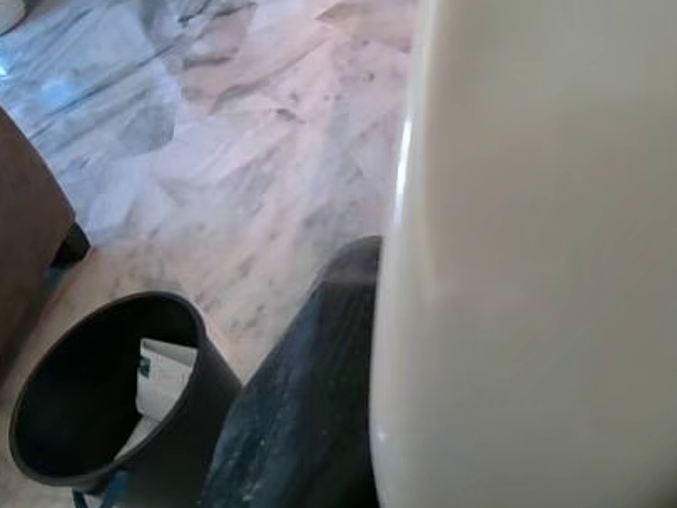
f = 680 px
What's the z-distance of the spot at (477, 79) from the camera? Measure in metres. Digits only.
0.064
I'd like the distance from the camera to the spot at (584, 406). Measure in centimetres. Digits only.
6.2
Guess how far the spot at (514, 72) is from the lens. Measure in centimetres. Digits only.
6.2
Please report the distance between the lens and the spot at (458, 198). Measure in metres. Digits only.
0.064
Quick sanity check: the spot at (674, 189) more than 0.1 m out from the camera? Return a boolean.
False
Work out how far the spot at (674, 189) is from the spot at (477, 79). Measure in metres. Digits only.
0.021
